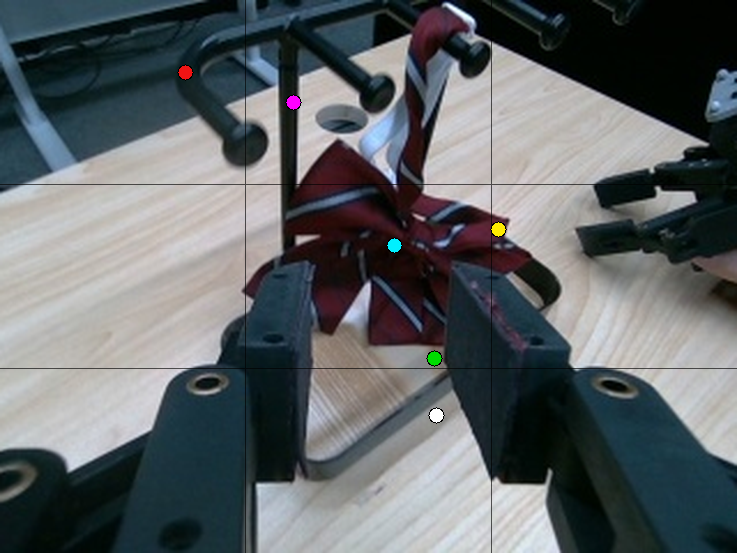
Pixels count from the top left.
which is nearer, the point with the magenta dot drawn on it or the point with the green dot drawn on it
the point with the magenta dot drawn on it
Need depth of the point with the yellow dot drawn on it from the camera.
248 millimetres
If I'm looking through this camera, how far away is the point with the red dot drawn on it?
144 millimetres
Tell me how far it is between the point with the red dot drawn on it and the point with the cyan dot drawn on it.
138 millimetres
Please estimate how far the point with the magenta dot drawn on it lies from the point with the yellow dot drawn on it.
116 millimetres
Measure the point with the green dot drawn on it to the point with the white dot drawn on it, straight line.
33 millimetres
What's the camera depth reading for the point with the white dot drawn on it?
288 millimetres
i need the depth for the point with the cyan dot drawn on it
256 millimetres
